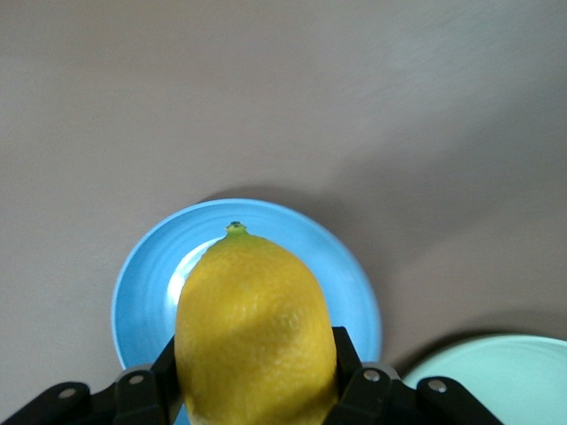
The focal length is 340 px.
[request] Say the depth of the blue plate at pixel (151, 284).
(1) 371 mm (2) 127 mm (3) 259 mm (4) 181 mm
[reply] 3
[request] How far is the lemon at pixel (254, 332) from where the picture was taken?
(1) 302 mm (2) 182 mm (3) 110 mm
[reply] 3
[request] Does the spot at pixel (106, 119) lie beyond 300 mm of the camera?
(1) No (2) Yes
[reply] 1
